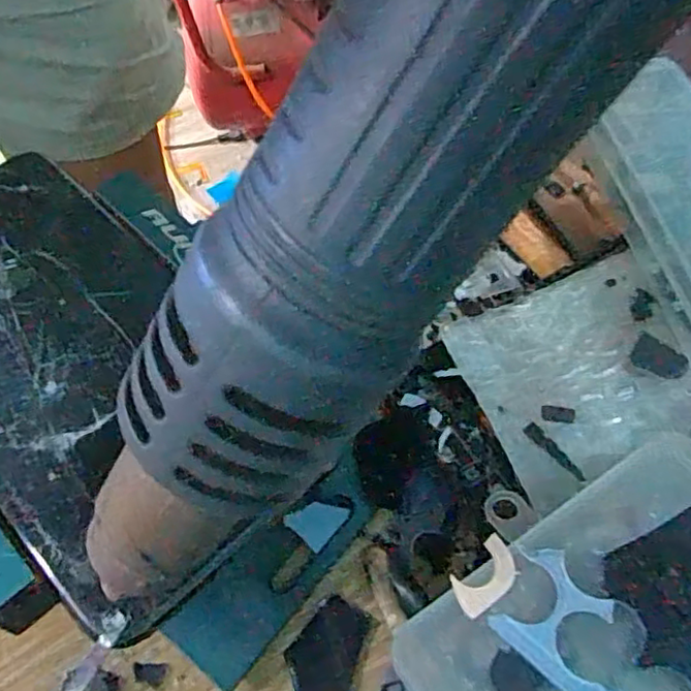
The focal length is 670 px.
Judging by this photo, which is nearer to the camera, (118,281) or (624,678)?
(624,678)

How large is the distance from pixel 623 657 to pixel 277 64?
44.85 inches

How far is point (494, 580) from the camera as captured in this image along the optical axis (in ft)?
0.541

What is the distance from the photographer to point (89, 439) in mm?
168

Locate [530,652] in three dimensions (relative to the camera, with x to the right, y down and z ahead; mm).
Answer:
(43, 72, 156)

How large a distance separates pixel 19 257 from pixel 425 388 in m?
0.132

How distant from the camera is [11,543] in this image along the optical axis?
15.4cm

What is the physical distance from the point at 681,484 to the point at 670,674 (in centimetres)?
4.7

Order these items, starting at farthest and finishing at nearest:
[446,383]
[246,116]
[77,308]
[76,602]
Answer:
[246,116] > [446,383] > [77,308] > [76,602]

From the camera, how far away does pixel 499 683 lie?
0.154 metres

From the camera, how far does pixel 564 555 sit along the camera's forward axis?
167mm

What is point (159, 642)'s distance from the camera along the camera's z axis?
20.5cm

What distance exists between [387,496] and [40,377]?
0.114 metres

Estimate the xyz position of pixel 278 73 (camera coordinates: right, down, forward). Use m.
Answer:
(-0.114, -0.455, 1.144)

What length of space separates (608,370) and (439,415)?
0.055 meters

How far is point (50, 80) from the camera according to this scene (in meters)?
0.493

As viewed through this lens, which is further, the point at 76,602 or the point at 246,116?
the point at 246,116

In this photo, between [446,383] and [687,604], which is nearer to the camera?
[687,604]

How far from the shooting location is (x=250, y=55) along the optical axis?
3.759ft

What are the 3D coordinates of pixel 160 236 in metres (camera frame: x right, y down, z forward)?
(-0.057, -0.034, 0.207)

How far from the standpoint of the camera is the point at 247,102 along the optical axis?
121.0cm

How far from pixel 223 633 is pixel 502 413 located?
10.9 cm

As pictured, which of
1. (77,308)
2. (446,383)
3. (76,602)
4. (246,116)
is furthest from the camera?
(246,116)
